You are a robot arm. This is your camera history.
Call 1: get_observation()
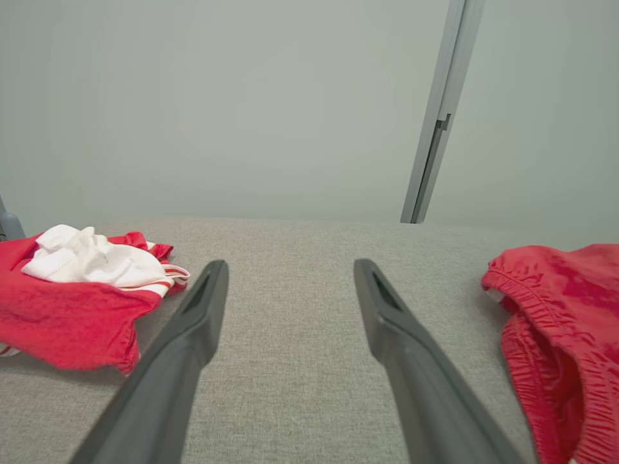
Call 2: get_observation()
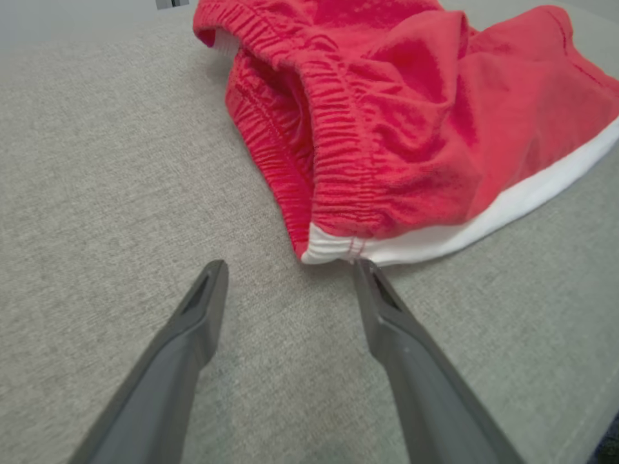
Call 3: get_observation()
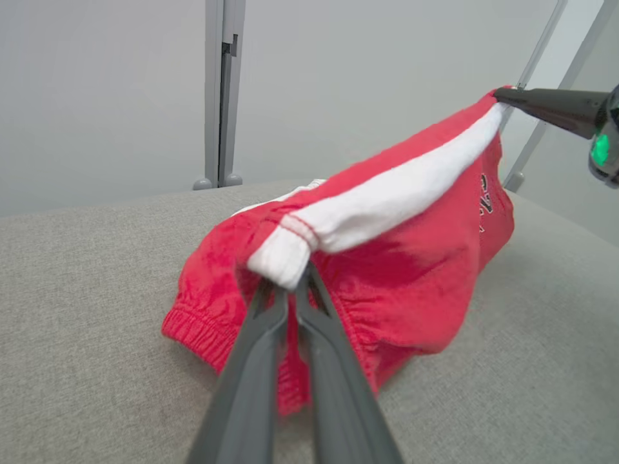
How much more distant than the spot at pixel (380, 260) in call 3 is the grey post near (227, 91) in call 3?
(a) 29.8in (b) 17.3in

(b) 17.3in

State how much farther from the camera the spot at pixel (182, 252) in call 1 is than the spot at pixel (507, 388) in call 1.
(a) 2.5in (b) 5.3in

(b) 5.3in

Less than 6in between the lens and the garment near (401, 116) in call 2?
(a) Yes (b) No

(a) Yes

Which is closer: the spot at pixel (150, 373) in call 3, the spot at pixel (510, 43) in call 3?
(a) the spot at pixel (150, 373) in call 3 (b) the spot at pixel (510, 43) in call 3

(a) the spot at pixel (150, 373) in call 3

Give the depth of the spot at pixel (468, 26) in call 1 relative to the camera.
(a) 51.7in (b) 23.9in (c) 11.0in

(b) 23.9in

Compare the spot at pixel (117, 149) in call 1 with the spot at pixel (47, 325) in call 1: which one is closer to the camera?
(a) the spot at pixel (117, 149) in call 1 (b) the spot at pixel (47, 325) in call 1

(b) the spot at pixel (47, 325) in call 1

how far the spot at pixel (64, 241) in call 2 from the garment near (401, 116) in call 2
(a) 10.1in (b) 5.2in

(b) 5.2in

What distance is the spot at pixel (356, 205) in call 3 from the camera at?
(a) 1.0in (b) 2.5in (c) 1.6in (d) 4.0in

(d) 4.0in

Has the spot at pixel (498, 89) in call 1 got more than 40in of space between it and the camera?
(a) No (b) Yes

(a) No

